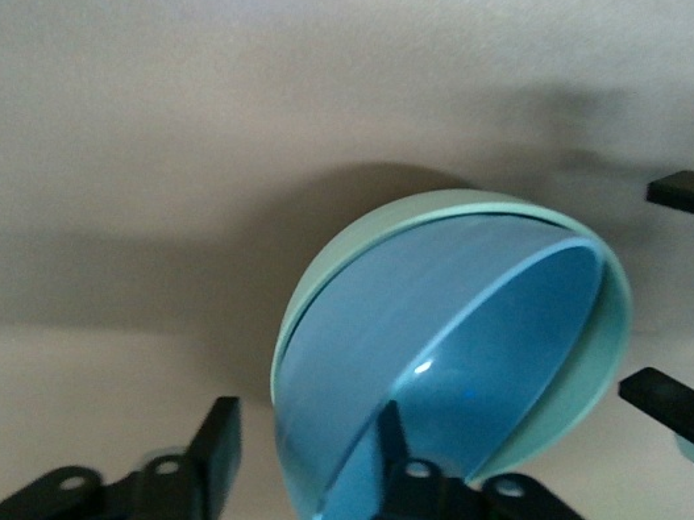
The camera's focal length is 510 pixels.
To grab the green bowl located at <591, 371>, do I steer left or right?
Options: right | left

right

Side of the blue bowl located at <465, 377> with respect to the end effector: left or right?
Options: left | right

right

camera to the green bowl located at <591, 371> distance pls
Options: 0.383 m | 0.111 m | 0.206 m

0.206 m

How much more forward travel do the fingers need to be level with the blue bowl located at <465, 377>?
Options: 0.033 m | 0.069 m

0.069 m

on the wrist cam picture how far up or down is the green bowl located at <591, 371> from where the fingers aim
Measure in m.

0.010 m up

